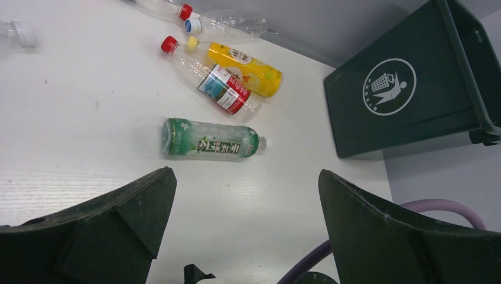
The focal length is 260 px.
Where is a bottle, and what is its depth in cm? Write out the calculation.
Pixel: (214, 81)
Endpoints: (165, 40), (255, 114)
Size in the image = sqrt((255 - 165)^2 + (114 - 40)^2) = 117 px
Actual size ≈ 22.2 cm
Depth = focal length * actual size / size in the image = 260 * 22.2 / 117 = 49.3 cm
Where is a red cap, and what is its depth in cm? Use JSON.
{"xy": [186, 13], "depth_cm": 52.3}
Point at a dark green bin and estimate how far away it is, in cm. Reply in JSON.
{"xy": [413, 93], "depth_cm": 54.3}
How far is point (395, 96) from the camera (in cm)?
57.8
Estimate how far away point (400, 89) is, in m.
0.567
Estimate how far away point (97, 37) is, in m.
0.449
